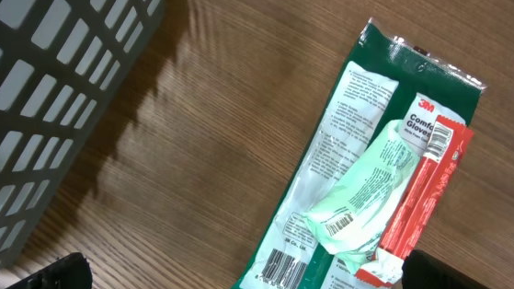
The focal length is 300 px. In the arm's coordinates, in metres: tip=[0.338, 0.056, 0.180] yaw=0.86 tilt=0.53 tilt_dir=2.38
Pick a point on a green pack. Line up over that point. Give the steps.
Green pack: pixel (296, 287)
Spot straight below the gripper: (239, 213)
Gap right in the picture ≈ 0.053 m
Gap up in the picture ≈ -0.064 m
Picture right, in the arm's axes = (cos(yaw), sin(yaw)) = (cos(0.86), sin(0.86)) = (0.652, 0.758)
Picture up, in the arm's axes = (-sin(yaw), cos(yaw)) = (-0.758, 0.652)
Move = gap right × picture right + gap up × picture up = 0.053 × (0.652, 0.758) + (-0.064) × (-0.758, 0.652) = (0.083, -0.002) m
Goal = tip + move = (0.338, 0.056) + (0.083, -0.002) = (0.421, 0.054) m
Length of the move = √(0.083² + (-0.002)²) = 0.083 m
Already lined up (within 0.02 m)? 0.083 ≥ 0.02, so no
